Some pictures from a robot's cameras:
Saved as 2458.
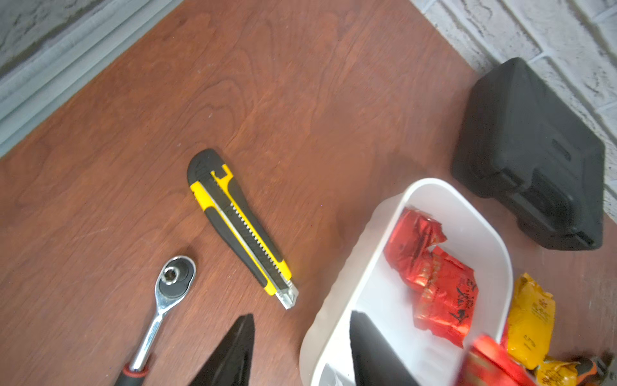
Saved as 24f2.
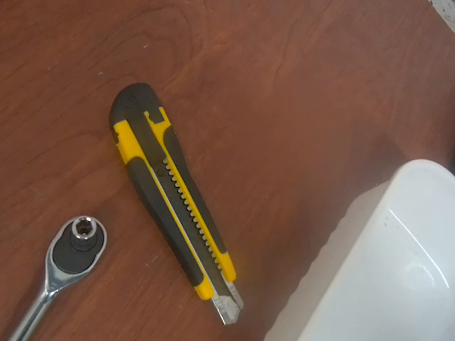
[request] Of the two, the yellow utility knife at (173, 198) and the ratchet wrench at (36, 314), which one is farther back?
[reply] yellow utility knife
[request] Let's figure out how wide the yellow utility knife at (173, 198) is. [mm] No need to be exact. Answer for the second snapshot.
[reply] 35
